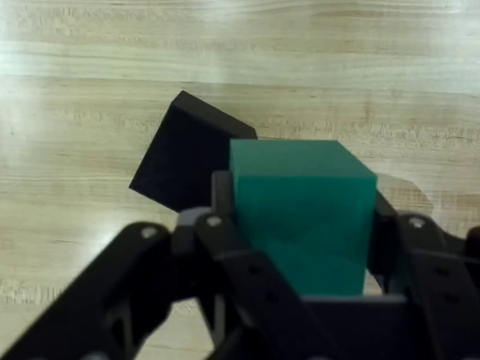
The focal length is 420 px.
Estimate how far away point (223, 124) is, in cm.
28.7
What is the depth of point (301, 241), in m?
0.136
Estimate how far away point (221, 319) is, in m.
0.104
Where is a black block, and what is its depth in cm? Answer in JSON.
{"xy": [187, 153], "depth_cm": 27.4}
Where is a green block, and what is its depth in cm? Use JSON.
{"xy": [304, 186], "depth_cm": 13.2}
